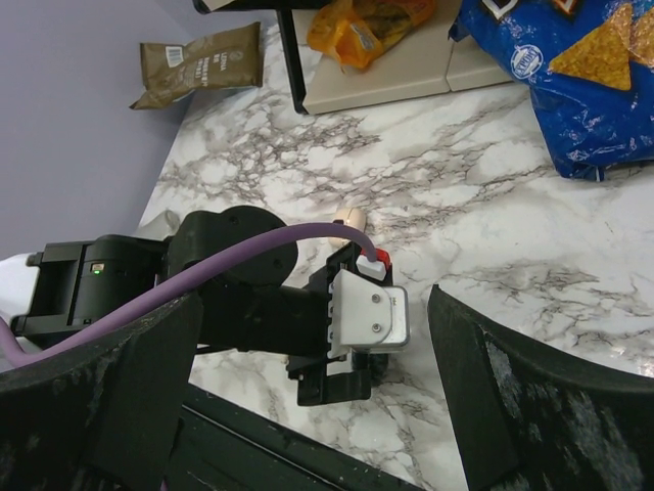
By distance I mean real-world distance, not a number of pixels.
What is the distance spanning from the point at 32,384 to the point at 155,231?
2.402 ft

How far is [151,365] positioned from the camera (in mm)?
107

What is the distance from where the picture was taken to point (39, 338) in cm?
23.6

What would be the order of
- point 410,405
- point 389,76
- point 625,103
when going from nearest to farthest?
point 625,103, point 410,405, point 389,76

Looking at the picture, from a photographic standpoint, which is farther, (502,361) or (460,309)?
(460,309)

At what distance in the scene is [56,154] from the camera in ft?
2.445

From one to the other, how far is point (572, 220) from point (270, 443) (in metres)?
0.397

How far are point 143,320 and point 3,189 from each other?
0.775 metres

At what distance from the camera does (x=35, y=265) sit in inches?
10.21

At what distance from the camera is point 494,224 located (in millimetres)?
406

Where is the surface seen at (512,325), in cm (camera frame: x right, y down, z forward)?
(16.5, 7.1, 36.1)

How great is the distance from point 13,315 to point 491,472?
272 millimetres

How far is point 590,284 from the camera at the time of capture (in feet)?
1.110

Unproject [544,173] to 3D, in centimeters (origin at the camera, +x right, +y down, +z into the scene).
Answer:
(21.3, -7.4, 39.6)

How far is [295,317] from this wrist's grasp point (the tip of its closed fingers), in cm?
16.3

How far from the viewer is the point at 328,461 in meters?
0.413

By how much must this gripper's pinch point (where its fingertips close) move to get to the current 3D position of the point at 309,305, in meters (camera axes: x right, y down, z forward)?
(-0.010, 0.026, 0.167)

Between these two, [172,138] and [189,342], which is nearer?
[189,342]

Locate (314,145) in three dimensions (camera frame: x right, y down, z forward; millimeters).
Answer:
(-24, -155, 613)

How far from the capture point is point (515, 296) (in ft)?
1.211

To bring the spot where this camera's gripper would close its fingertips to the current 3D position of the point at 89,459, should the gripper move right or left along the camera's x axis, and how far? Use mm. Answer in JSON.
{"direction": "left", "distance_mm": 42}

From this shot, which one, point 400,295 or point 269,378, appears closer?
point 400,295

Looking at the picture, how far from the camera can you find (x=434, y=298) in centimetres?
14.1

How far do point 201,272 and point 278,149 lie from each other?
52.0cm

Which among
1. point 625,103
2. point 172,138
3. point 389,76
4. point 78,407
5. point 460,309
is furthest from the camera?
point 172,138

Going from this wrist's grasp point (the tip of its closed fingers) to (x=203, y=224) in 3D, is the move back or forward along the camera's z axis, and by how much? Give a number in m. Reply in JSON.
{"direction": "forward", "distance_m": 0.083}

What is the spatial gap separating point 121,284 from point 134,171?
0.689 metres
